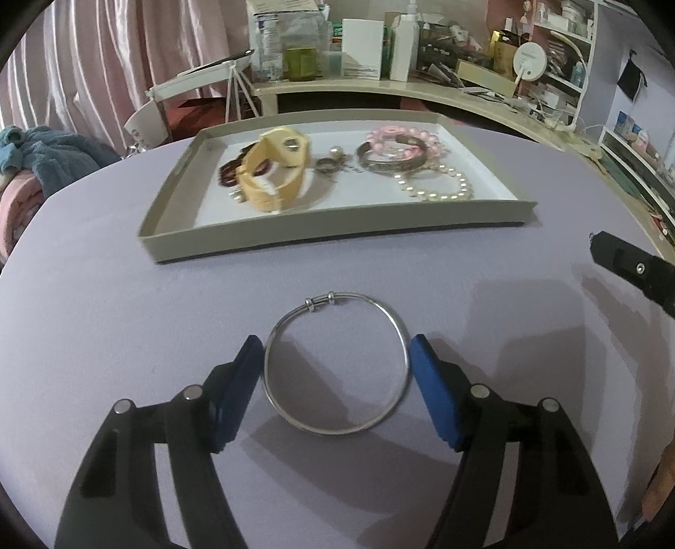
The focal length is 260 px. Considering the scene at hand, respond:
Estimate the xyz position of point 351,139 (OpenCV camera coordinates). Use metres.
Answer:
(0.016, -0.148, 0.262)

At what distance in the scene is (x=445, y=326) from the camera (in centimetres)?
13.2

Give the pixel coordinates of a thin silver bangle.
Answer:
(336, 364)

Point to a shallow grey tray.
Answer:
[339,233]

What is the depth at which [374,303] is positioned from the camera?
0.14m

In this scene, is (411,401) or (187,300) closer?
(411,401)

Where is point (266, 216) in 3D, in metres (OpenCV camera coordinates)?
(-0.040, -0.032, 0.143)

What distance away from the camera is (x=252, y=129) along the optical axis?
26.3 cm

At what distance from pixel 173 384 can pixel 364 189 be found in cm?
19.0

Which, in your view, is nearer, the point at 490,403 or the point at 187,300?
the point at 490,403

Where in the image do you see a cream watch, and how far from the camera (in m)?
[276,167], 0.228 m

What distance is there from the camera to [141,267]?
0.512ft

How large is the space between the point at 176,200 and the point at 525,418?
0.844 feet

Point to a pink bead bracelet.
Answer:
[377, 147]

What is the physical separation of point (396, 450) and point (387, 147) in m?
0.26

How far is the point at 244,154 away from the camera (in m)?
0.24

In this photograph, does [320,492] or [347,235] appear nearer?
[320,492]

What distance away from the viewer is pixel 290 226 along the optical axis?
0.498ft

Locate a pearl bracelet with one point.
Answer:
(433, 184)

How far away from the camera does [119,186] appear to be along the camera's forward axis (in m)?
0.24

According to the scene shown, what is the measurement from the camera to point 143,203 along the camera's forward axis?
0.679 ft

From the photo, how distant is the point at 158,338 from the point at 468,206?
0.21 meters
